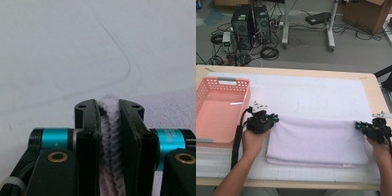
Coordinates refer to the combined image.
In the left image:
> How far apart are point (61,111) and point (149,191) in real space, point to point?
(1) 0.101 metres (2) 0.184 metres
(1) 0.101 metres
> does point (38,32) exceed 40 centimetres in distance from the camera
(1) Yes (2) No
(2) No
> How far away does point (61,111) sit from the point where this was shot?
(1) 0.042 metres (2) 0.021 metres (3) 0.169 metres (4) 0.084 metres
(3) 0.169 metres
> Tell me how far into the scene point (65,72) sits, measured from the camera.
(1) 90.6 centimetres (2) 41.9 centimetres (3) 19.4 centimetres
(3) 19.4 centimetres
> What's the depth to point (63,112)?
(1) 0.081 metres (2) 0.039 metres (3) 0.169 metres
(3) 0.169 metres
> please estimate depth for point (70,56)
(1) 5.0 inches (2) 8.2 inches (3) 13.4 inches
(2) 8.2 inches
